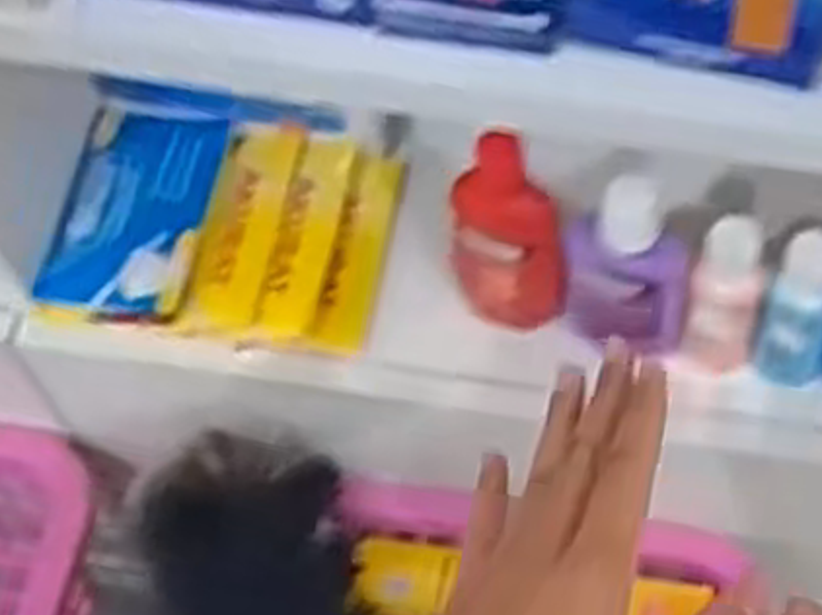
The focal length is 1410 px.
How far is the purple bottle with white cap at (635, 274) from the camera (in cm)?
66.3
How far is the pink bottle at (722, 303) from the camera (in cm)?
67.7
